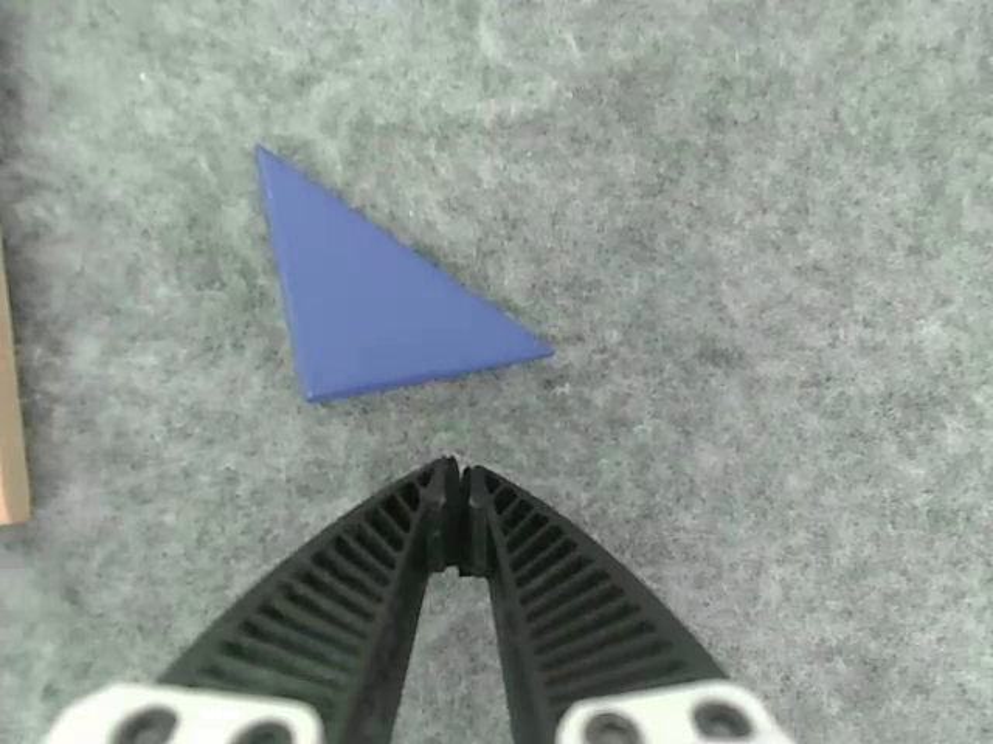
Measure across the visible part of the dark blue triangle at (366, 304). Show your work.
True size ~ 3.3 cm
Opposite edges: (304, 394), (406, 247)
Size in the image = sqrt((406 - 304)**2 + (394 - 247)**2) = 179 px
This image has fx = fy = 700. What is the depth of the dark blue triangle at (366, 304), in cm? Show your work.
Distance from the camera = focal length * true size / size in the image = 700 * 3.3 / 179 = 12.9 cm
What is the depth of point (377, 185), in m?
0.139
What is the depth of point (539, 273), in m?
0.144
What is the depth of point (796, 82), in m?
0.156
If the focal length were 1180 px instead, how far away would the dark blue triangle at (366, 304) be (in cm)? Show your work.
Distance from the camera = focal length * true size / size in the image = 1180 * 3.3 / 179 = 21.8 cm
